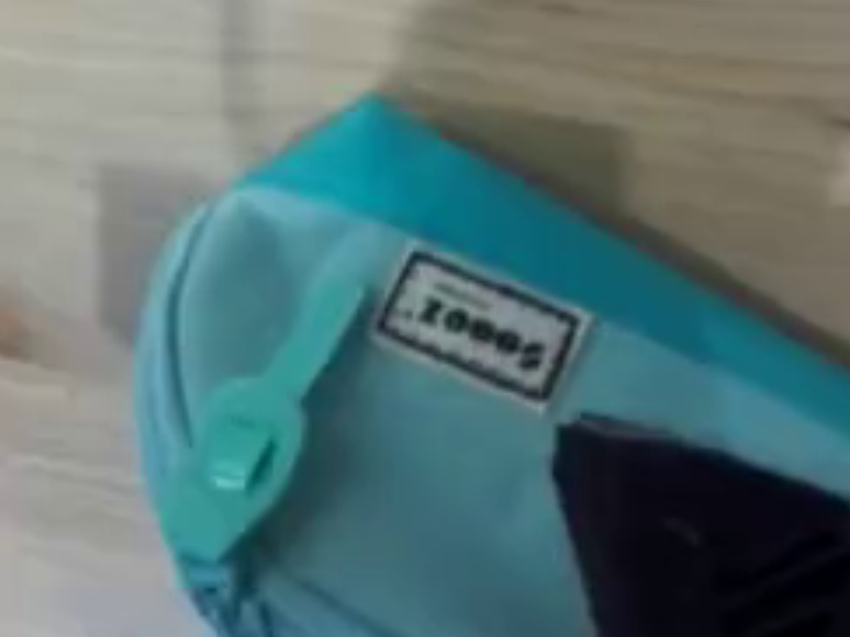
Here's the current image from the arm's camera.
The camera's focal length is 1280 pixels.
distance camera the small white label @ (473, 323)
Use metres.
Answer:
0.211 m
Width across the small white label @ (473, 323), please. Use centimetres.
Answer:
1.7 cm
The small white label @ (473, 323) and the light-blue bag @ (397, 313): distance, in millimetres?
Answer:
13 mm
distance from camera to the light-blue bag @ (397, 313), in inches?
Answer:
8.3 in
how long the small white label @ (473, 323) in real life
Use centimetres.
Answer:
3.1 cm
